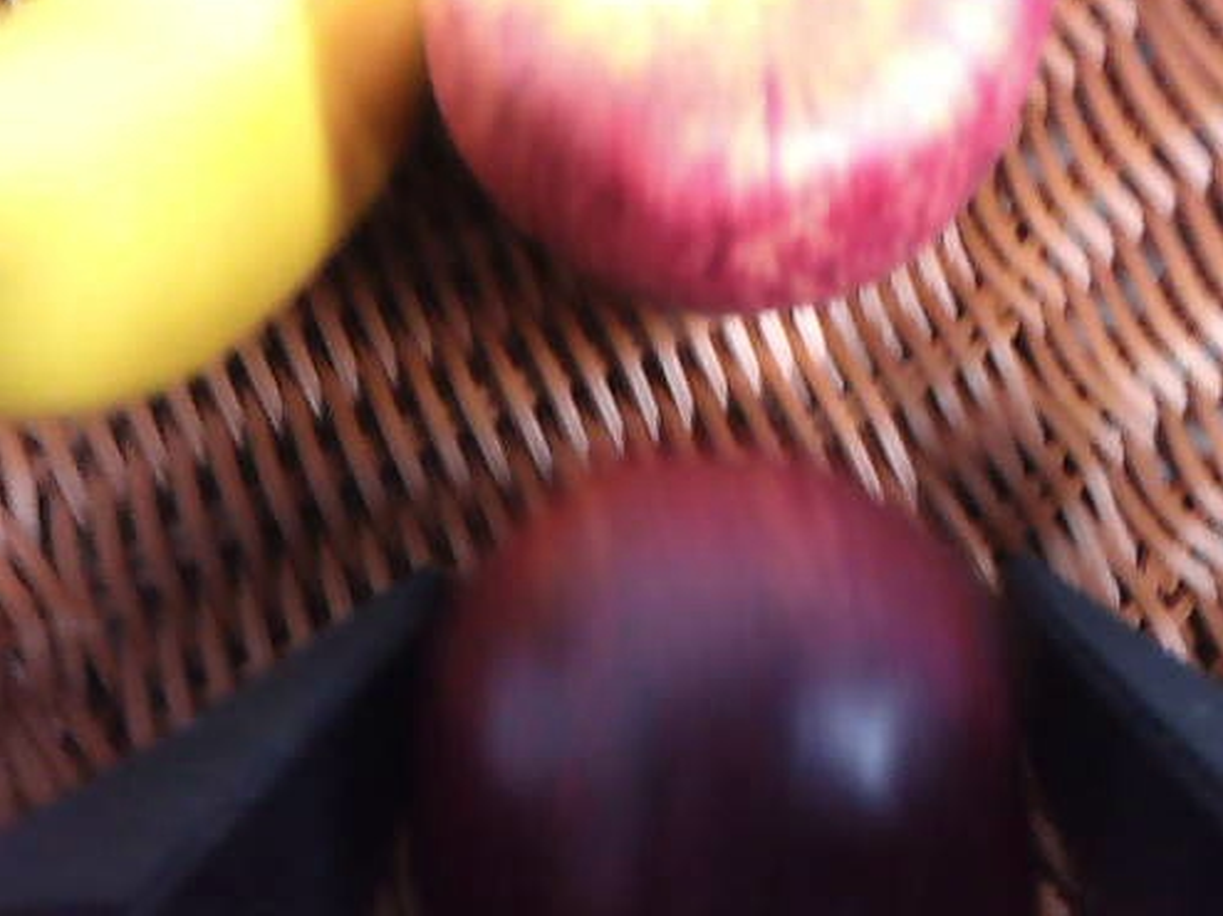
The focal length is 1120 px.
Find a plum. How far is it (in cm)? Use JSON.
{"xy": [724, 696], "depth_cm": 8.5}
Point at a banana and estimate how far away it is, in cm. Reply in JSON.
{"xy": [169, 149], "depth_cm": 10.5}
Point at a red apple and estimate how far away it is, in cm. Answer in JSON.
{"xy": [736, 3], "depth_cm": 10.3}
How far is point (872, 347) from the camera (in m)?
0.161
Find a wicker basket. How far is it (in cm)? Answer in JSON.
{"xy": [1206, 298], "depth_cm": 13.7}
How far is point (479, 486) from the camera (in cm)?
15.1
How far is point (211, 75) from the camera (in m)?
0.110
